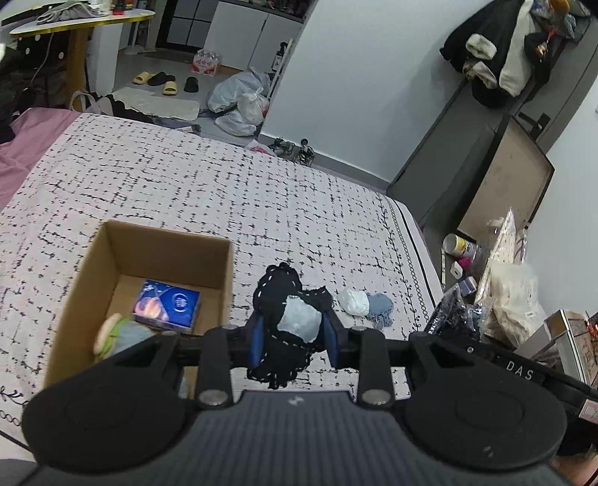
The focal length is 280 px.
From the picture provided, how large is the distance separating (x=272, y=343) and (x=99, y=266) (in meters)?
0.232

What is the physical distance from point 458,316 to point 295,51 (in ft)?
4.671

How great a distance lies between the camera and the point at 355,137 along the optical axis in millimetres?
1525

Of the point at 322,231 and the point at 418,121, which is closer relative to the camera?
the point at 322,231

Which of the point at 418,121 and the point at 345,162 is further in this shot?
the point at 345,162

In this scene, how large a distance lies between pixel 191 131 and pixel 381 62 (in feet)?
3.610

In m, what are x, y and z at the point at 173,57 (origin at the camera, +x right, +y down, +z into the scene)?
(-1.241, -1.966, 2.144)

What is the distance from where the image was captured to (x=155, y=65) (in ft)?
6.142

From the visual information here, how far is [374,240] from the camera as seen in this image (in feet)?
1.901

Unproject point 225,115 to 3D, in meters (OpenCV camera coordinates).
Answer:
(-0.412, -0.800, 1.492)

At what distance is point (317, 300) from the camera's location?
14.5 centimetres

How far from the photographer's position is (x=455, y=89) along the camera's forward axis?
1.210 meters

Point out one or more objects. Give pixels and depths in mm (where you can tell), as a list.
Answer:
- open cardboard box (220,276)
- limp black cloth (278,299): 143 mm
- patterned bed (261,194): 541 mm

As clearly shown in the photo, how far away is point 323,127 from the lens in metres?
1.485

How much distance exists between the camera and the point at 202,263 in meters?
0.301

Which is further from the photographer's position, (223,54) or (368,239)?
(223,54)

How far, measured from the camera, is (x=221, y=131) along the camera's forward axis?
1.480 meters

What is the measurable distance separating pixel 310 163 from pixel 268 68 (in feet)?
4.664
